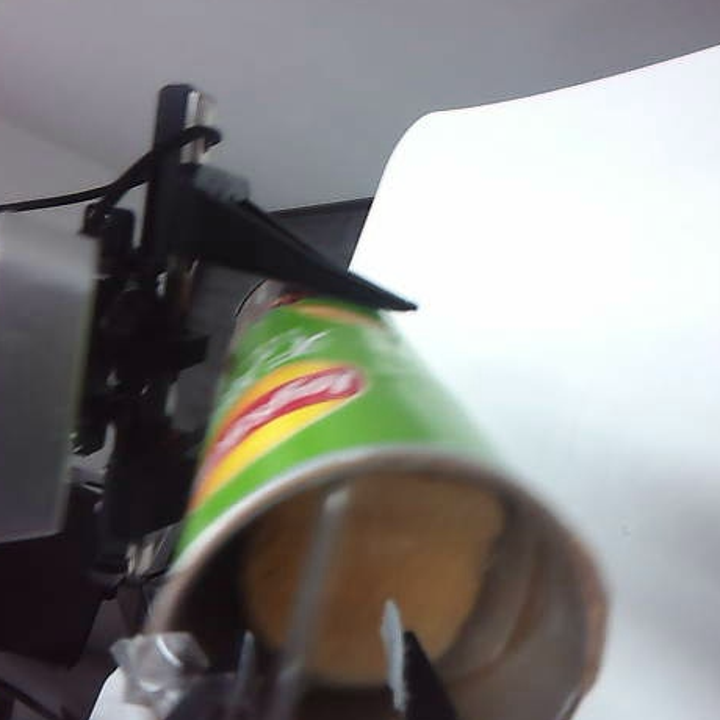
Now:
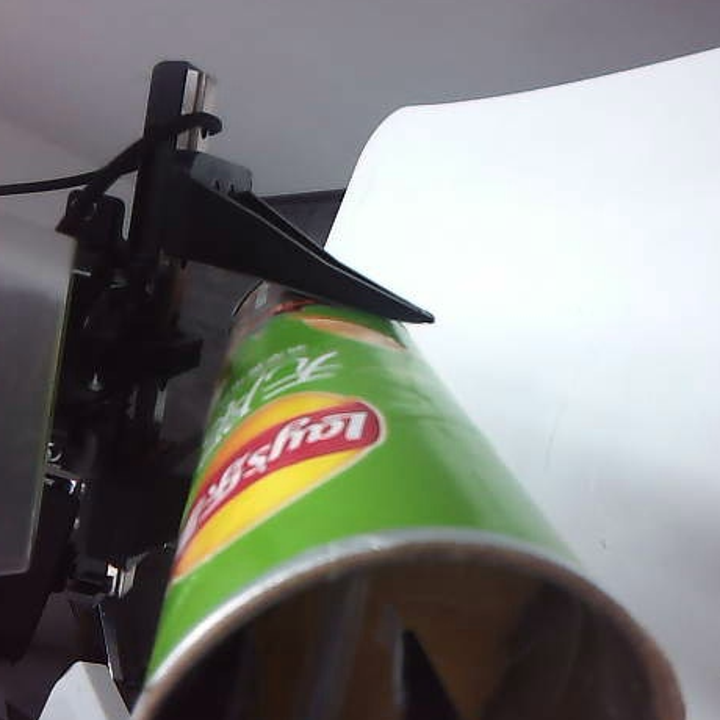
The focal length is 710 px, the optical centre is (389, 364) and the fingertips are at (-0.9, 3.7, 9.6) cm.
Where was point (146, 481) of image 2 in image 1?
[159, 465]
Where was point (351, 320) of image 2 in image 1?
[341, 308]
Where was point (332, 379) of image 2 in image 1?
[323, 351]
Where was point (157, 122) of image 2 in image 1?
[162, 141]
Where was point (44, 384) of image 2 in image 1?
[71, 363]
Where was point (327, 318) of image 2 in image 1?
[320, 307]
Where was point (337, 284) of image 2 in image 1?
[328, 278]
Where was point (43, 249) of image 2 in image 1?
[70, 248]
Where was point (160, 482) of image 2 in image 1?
[172, 467]
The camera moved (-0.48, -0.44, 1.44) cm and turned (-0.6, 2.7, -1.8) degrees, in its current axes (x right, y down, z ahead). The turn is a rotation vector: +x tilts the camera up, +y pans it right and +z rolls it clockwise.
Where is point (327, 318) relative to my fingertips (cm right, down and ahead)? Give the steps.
Match in image 1: (320, 307)
Lens distortion: too large to triangulate
Depth by eye ≈ 18.0 cm
Right of the camera = (x − centre x) × depth / focal length = (327 − 389) × 18.0 / 710 = -1.6 cm
Down from the camera = (y − centre y) × depth / focal length = (318 − 364) × 18.0 / 710 = -1.2 cm
Offset = (right, down, depth) − fingertips = (-1.6, -1.2, 18.0) − (-0.9, 3.7, 9.6) = (-0.7, -4.9, 8.4) cm
Is that point where the fingertips would close? no
